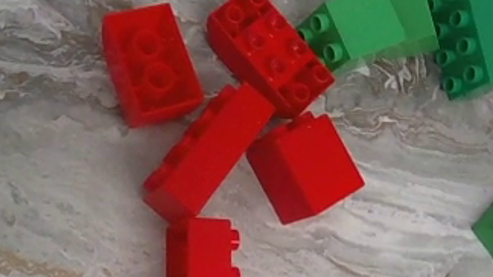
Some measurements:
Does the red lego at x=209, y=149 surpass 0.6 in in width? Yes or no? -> Yes
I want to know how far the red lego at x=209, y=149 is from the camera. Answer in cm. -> About 25.3 cm
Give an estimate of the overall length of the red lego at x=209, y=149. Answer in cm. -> About 6.9 cm
